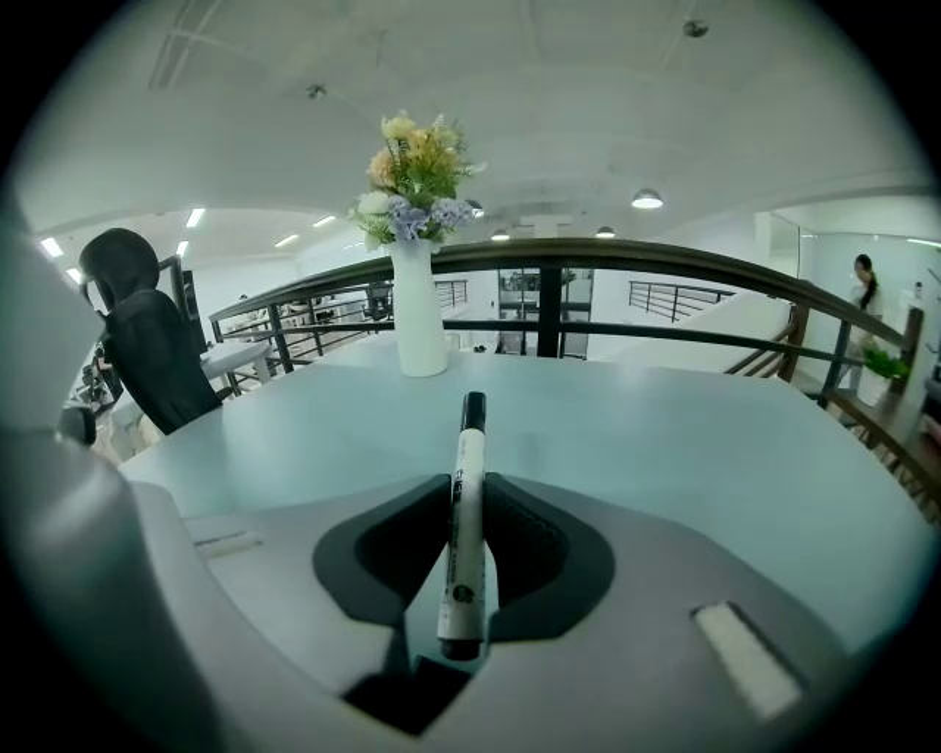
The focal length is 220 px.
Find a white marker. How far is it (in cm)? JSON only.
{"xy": [465, 493], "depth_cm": 10.7}
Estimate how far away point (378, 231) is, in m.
0.313
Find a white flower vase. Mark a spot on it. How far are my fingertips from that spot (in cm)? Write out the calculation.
Where the fingertips would meet: pixel (459, 473), depth ≈ 10.7 cm
White flower vase: pixel (416, 309), depth ≈ 38.1 cm
Forward = object depth - fingertip depth = 38.1 - 10.7 = 27.4 cm
Right of the fingertips ≈ -9.4 cm
Down from the fingertips ≈ -15.7 cm
Total distance = √(forward² + right² + down²) = √(27.4² + (-9.4)² + (-15.7)²) = 32.9 cm
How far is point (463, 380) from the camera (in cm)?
39.1
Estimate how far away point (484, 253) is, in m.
0.579
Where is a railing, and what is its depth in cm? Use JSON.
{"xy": [674, 302], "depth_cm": 364.5}
